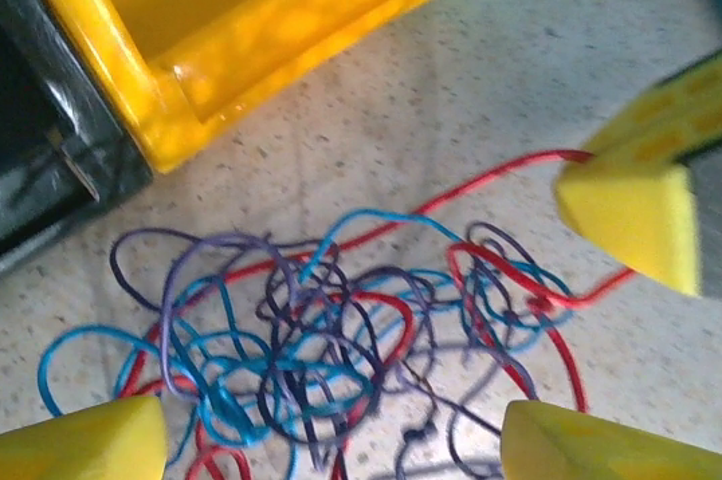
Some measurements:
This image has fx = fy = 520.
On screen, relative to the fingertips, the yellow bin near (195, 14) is higher.
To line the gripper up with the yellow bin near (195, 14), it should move 4.6 centimeters to the left and 6.0 centimeters up.
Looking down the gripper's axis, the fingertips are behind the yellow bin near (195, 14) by 11.6 centimeters.
